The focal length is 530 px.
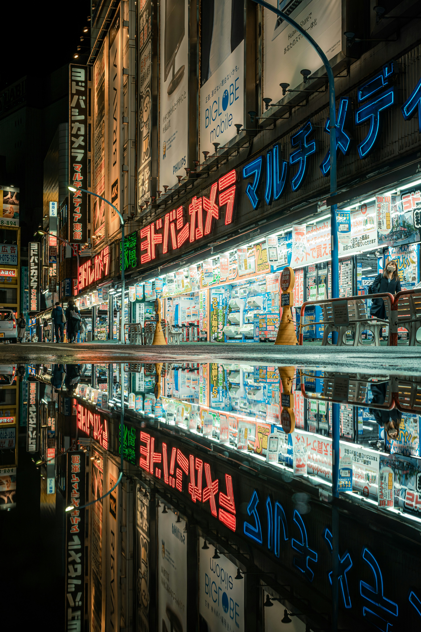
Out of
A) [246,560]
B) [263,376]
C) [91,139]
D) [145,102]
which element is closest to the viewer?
[246,560]

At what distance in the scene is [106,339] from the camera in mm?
38875

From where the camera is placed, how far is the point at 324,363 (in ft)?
23.3

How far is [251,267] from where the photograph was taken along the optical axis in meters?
18.5

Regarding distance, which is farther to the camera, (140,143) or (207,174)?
(140,143)

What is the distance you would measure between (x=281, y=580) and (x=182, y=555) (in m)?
0.23

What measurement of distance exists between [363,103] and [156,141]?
16.6m

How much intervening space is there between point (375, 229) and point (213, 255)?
7933mm

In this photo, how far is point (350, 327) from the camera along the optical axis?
13195 millimetres

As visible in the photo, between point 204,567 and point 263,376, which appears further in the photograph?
point 263,376

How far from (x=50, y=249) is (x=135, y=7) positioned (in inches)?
1742

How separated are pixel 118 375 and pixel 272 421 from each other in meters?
3.53

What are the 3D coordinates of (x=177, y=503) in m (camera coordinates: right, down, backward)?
(-0.09, 0.48, -1.38)

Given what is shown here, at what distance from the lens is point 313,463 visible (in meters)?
1.86

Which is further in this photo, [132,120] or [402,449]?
[132,120]

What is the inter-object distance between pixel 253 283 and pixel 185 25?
36.9 ft

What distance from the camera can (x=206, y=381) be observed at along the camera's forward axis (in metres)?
5.47

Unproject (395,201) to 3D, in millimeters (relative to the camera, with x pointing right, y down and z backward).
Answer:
(4211, -2602, -12125)

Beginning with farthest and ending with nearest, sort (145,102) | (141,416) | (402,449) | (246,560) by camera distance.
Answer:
1. (145,102)
2. (141,416)
3. (402,449)
4. (246,560)

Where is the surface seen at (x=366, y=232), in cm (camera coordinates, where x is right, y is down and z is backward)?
(384, -205, -1309)

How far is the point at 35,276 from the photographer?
7981cm

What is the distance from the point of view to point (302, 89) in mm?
13891

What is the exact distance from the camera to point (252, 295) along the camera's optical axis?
67.9 ft
